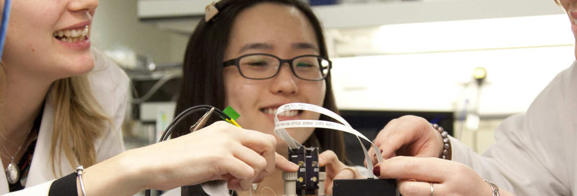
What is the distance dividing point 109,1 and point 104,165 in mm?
2891

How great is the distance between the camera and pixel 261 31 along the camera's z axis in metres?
1.50

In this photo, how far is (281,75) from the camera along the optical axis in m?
1.47

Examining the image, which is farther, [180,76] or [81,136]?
[180,76]

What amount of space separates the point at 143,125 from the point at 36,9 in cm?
204

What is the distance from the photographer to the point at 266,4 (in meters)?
1.55

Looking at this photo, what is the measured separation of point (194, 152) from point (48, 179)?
1.62 feet

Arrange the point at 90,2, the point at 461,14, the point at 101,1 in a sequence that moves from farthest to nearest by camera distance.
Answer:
1. the point at 461,14
2. the point at 101,1
3. the point at 90,2

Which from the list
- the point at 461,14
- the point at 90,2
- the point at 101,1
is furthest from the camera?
the point at 461,14

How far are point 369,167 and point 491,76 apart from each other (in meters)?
2.08

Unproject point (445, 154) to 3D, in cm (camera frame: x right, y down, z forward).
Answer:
(29, 10, 128)

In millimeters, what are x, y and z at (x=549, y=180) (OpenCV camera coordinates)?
(500, 158, 1341)

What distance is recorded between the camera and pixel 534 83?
9.50 feet

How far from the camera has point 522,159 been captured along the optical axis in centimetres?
137

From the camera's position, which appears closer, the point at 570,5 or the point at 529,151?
the point at 570,5

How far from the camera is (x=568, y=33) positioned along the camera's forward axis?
8.97 ft

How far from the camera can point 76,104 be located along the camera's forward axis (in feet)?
4.32

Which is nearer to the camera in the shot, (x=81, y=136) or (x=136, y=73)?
(x=81, y=136)

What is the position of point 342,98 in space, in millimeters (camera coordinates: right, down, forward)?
(232, 2, 3003)

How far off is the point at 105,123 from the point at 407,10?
167 cm

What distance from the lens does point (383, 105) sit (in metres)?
2.99

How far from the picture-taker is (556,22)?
272 cm

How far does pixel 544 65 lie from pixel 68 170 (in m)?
2.18
